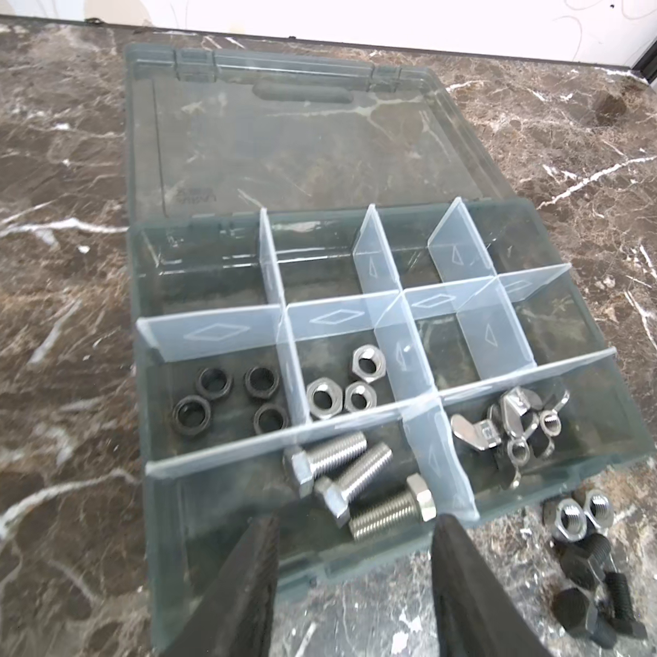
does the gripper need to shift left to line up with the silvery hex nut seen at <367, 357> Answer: no
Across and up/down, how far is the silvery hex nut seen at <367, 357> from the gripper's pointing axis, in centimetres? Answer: right 1.1, then down 4.7
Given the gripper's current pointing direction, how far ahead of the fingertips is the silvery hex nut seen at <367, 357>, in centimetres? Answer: 16.3
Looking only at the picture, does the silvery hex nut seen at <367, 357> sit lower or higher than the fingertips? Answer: higher
